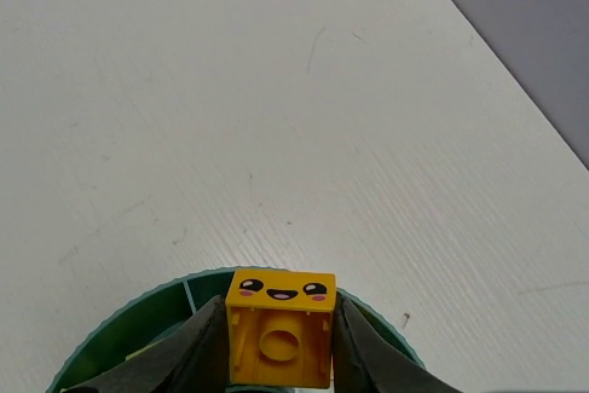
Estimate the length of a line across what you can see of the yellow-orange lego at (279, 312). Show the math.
Actual size ~ 3.7 cm
Endpoints: (275, 384), (282, 271)
Size in pixels = sqrt((282 - 275)**2 + (384 - 271)**2) = 113 px
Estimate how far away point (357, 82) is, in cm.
31.8
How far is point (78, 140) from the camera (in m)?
0.285
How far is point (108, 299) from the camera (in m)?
0.262
